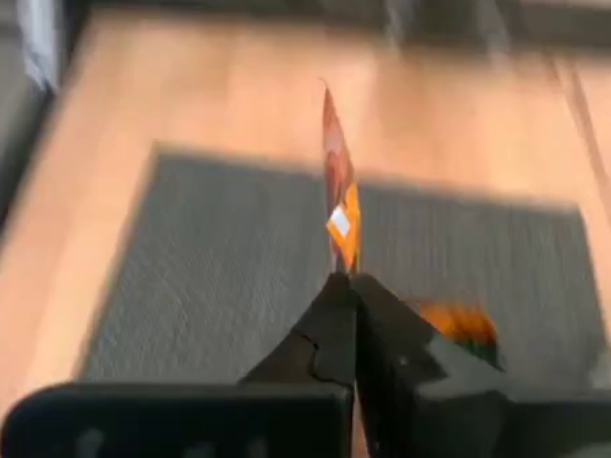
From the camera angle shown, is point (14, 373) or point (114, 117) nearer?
point (14, 373)

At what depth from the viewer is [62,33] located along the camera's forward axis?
384 mm

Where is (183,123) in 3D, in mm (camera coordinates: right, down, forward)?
(-105, -90, 380)

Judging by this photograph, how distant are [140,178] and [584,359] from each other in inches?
13.84

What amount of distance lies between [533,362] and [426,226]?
4.75 inches

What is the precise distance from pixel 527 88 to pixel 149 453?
478mm

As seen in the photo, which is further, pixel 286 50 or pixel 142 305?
pixel 286 50

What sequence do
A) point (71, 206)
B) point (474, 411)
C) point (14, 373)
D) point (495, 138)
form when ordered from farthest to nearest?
point (495, 138), point (71, 206), point (14, 373), point (474, 411)

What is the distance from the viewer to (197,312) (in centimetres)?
29.8

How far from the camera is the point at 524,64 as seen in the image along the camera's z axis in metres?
0.444

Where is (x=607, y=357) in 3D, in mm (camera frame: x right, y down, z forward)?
(209, 88, 299)

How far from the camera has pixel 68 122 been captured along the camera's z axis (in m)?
0.375

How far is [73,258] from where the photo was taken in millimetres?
313

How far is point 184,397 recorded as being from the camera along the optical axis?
3.7 centimetres

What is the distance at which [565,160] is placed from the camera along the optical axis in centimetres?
38.4

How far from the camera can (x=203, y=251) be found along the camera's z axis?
322 millimetres

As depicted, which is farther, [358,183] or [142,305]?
[358,183]

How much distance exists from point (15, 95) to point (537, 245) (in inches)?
17.82

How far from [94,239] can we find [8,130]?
13.2cm

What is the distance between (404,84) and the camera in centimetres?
42.1

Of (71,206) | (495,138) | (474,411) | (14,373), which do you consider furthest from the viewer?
(495,138)

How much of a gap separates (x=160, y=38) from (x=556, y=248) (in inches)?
15.78

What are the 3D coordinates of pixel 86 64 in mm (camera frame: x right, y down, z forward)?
(-203, -152, 408)
